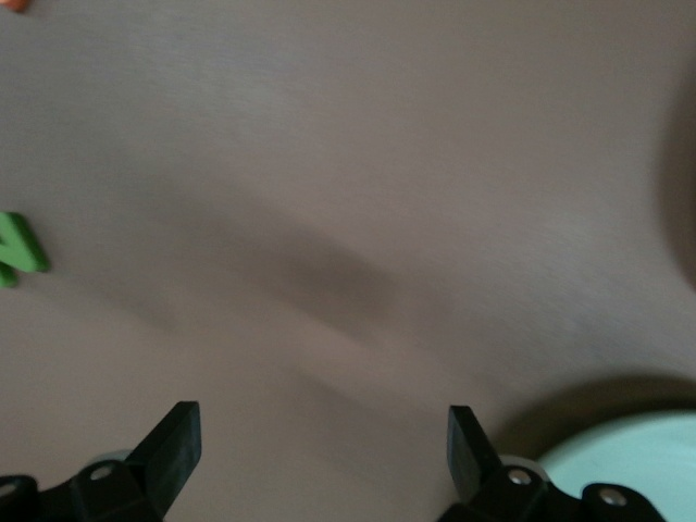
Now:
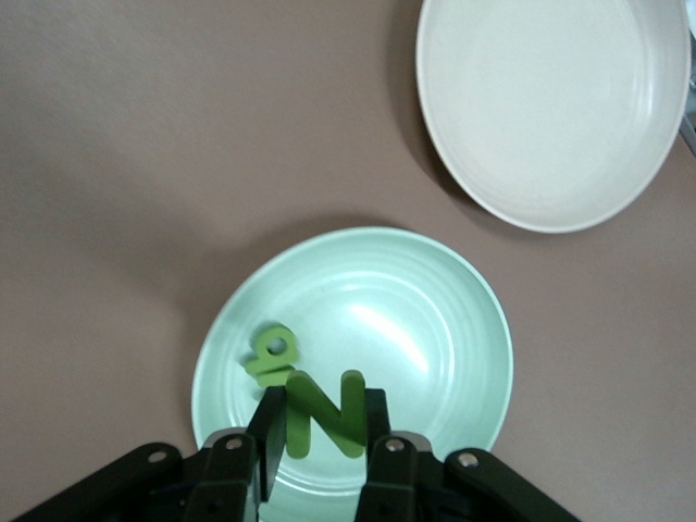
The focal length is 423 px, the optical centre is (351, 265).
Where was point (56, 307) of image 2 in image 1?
[320, 495]
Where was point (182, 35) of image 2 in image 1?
[403, 222]
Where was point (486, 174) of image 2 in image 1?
out of view
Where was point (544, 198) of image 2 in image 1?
out of view
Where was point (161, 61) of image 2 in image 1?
[386, 254]
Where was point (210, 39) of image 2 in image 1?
[432, 219]
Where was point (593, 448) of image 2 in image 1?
out of view
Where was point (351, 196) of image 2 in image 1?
[608, 349]
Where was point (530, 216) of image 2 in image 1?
out of view
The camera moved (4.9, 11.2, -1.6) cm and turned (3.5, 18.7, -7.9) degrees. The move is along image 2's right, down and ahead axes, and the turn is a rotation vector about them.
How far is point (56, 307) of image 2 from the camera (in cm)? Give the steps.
In image 1: (320, 495)
Lens distortion: small
Without the rotation = (320, 495) rotated by (-3.5, -18.7, 7.9) degrees = (129, 537)
Disparity in y = 537 - 307 = 230 px
Pixels from centre = 537 - 265 = 272 px
Depth = (focal length * move down - pixels from centre * move ahead) / disparity = (423 * 11.2 - 272 * (-1.6)) / 230 = (4737.6 - (-435.2)) / 230 = 5172.8 / 230 = 22.5 cm
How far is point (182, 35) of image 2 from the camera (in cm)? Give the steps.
In image 1: (403, 222)
Lens distortion: small
Without the rotation = (403, 222) rotated by (-3.5, -18.7, 7.9) degrees = (268, 246)
Disparity in y = 246 - 35 = 211 px
Pixels from centre = 246 - 265 = -19 px
Depth = (focal length * move down - pixels from centre * move ahead) / disparity = (423 * 11.2 - (-19) * (-1.6)) / 211 = (4737.6 - 30.4) / 211 = 4707.2 / 211 = 22.3 cm
